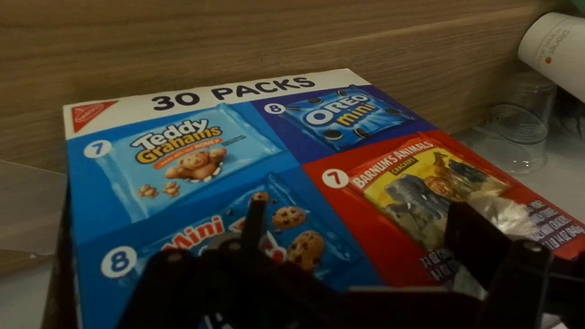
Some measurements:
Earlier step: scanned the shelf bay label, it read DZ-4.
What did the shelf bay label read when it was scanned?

The shelf bay label read DZ-4.

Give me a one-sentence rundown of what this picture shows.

A colorful 30-pack snack box with Teddy Grahams, Oreo Mini and Barnum's Animals on it sits in front of a wood-grain panel, with dark gripper fingers at the bottom and a clear glass and a white cylindrical item at the right.

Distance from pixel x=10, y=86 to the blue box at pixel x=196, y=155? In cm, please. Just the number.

14.0

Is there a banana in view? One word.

No

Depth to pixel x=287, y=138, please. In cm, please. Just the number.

22.1

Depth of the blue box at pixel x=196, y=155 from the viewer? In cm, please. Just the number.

20.1

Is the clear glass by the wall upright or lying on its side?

The clear glass is standing upright.

